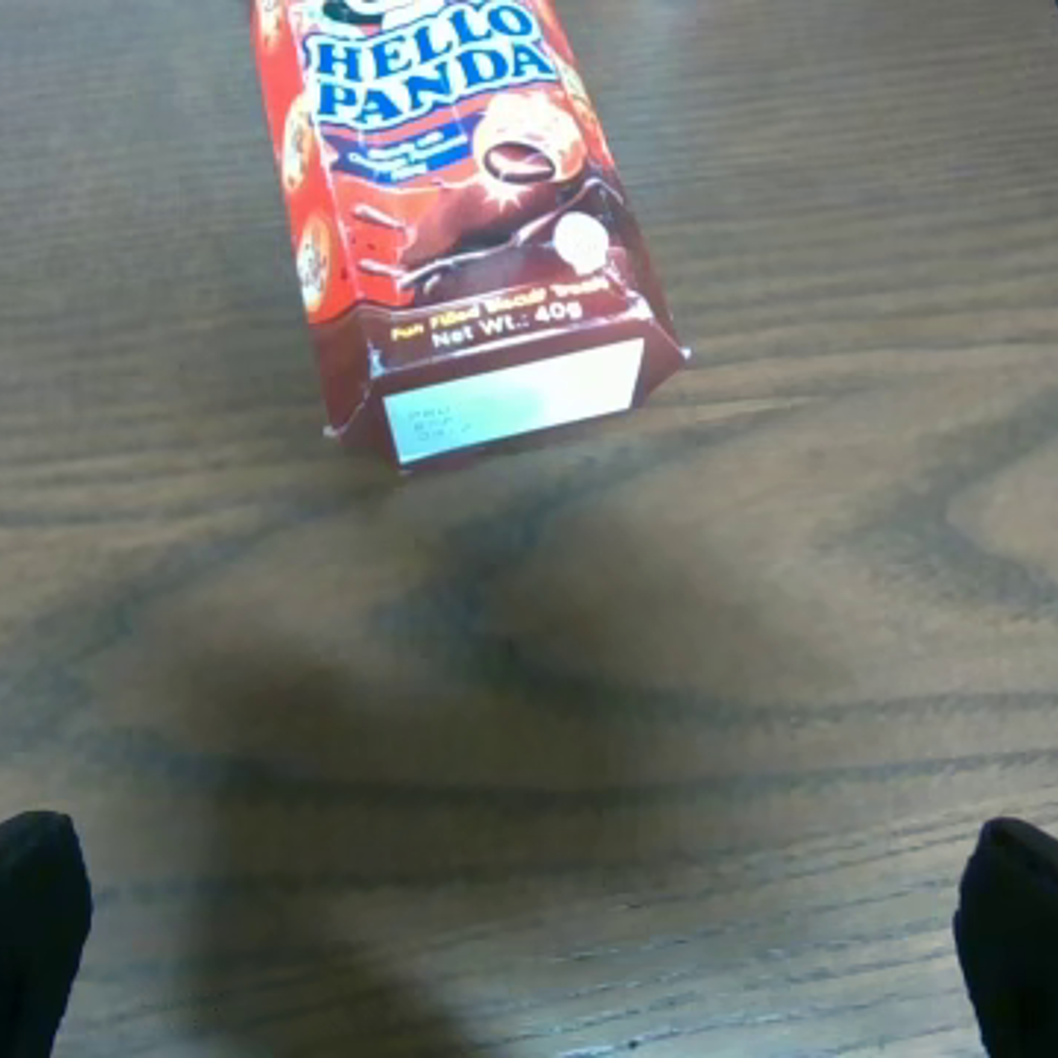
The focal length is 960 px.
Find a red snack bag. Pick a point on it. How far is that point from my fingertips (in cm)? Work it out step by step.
Where the fingertips would meet: pixel (504, 865), depth: about 9.5 cm
Red snack bag: pixel (480, 283), depth: about 19.2 cm
Forward = object depth - fingertip depth = 19.2 - 9.5 = 9.7 cm
Right of the fingertips: about -0.6 cm
Down from the fingertips: about -8.3 cm
Total distance = sqrt(forward^2 + right^2 + down^2) = sqrt(9.7^2 + (-0.6)^2 + (-8.3)^2) = 12.8 cm
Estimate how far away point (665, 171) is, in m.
0.256
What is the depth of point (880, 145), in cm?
26.1
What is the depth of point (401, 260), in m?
0.195
